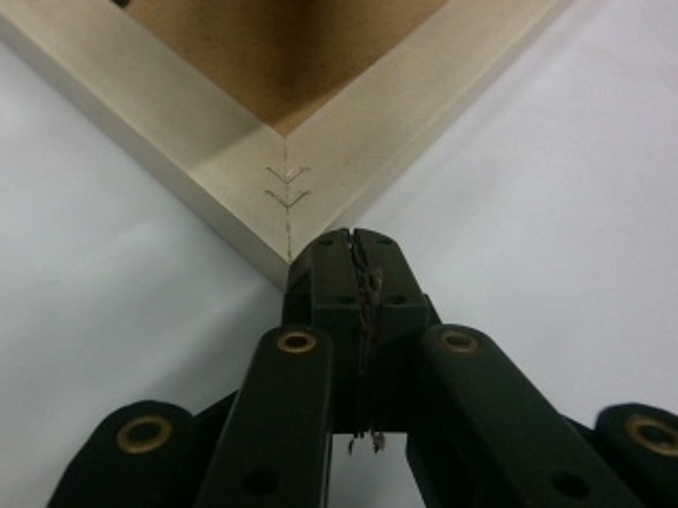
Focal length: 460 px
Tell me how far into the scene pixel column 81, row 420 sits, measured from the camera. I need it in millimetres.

The depth is 119 mm.

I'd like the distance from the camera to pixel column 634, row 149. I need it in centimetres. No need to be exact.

Pixel column 634, row 149 sits about 17 cm away.

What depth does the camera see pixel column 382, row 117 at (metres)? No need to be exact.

About 0.14 m from the camera.

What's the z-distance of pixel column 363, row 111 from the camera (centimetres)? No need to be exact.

The depth is 14 cm.

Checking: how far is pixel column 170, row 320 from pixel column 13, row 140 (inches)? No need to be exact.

About 3 in.

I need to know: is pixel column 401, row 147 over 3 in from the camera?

Yes.

